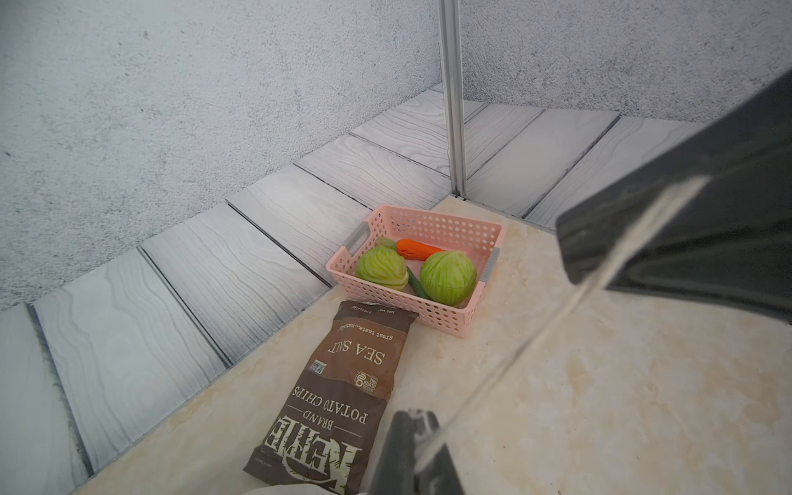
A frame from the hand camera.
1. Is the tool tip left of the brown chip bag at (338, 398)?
no
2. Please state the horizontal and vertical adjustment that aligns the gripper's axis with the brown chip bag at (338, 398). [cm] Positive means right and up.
(-9, -24)
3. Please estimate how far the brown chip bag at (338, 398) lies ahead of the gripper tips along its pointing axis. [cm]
20
